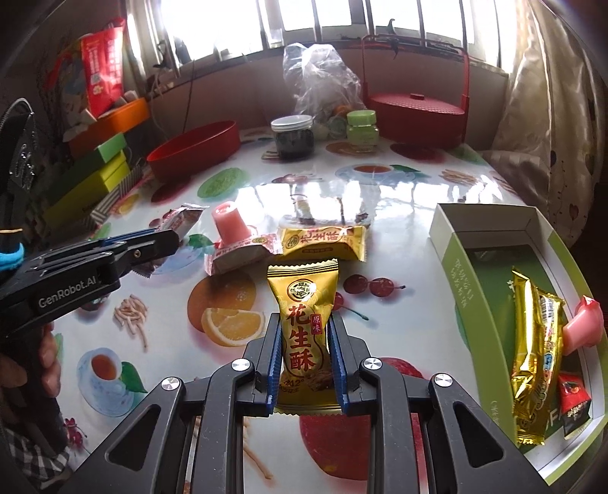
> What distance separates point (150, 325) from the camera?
about 0.18 m
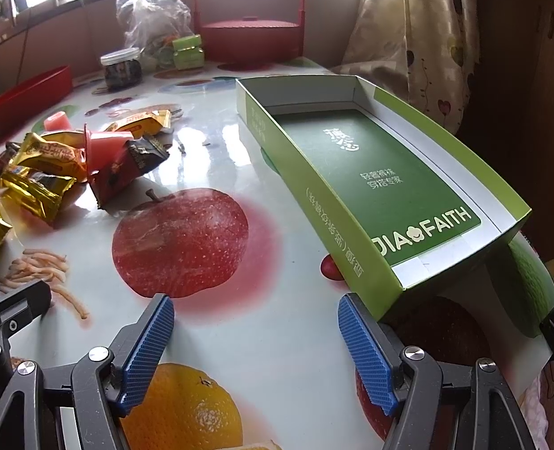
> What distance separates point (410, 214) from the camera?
about 0.17 m
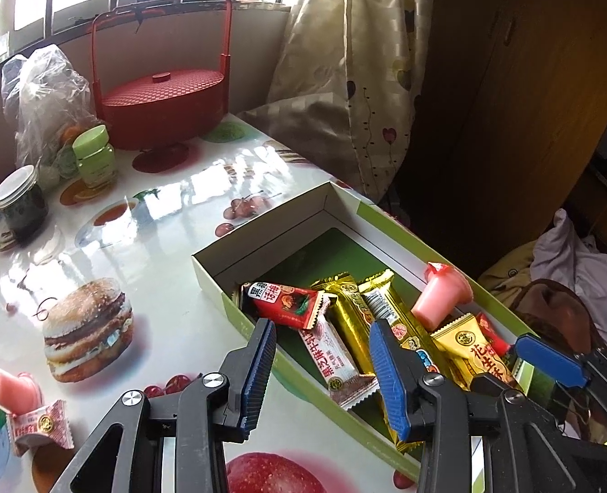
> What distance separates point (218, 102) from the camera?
about 0.39 m
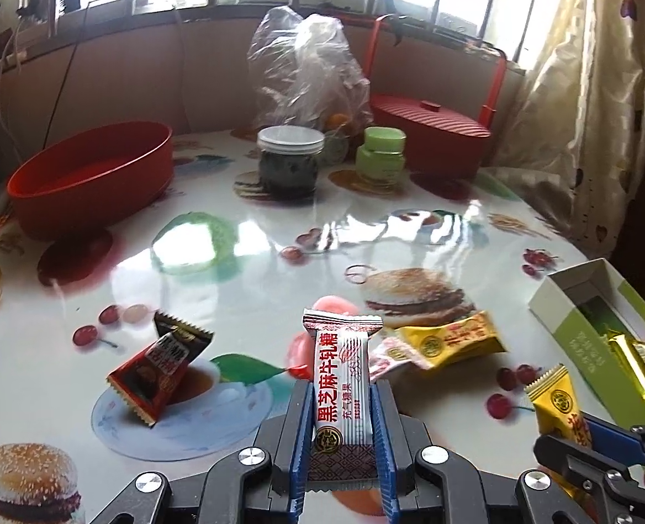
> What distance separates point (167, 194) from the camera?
about 0.34 m
